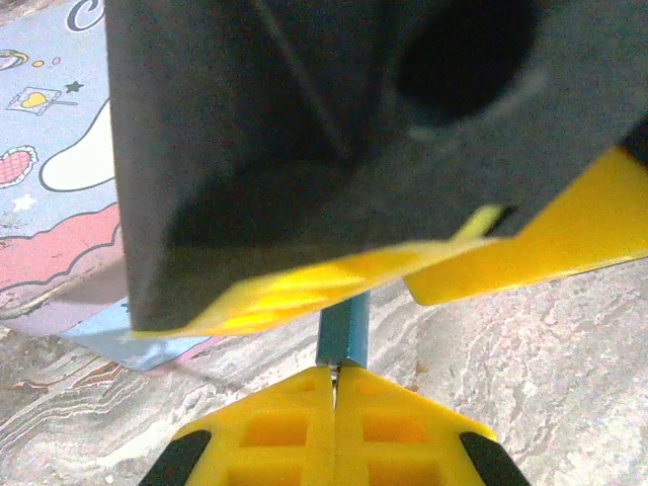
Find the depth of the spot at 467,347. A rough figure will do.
Estimated at 6 inches.
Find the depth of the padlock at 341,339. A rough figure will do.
Estimated at 3 inches.
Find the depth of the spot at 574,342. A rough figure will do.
Estimated at 6 inches.
